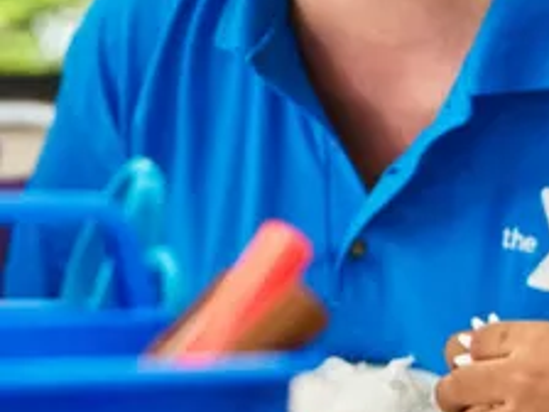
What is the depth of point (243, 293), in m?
0.57
